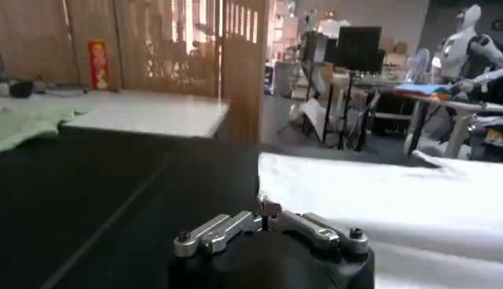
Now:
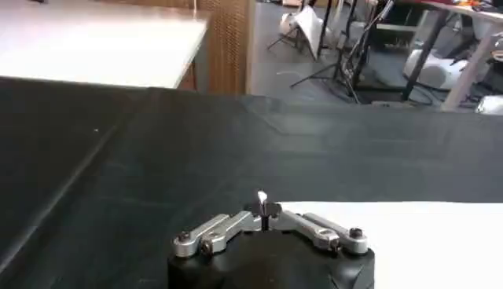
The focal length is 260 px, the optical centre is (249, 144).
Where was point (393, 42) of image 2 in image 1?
[392, 127]
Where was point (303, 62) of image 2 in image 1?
[310, 144]
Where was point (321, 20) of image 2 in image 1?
[324, 109]
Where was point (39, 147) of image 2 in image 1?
[134, 159]
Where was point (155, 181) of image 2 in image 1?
[200, 175]
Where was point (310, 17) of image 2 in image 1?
[315, 106]
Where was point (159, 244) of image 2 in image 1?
[203, 196]
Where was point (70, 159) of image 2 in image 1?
[152, 164]
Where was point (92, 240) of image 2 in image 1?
[170, 192]
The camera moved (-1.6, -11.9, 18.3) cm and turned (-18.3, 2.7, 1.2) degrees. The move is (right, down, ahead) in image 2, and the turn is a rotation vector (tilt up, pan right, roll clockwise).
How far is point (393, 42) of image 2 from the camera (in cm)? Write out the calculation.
Match in image 1: (392, 127)
Lens distortion: small
Corrected for the turn = (392, 127) rotated by (18.3, -2.7, -1.2) degrees = (385, 37)
Parallax in x = 385 - 393 = -8 px, too small to triangulate
Depth: about 344.4 cm
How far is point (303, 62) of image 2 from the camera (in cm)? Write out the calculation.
Match in image 1: (310, 144)
Lens distortion: small
Corrected for the turn = (310, 144) rotated by (18.3, -2.7, -1.2) degrees = (299, 57)
Parallax in y = 57 - 62 = -5 px, too small to triangulate
Depth: about 282.7 cm
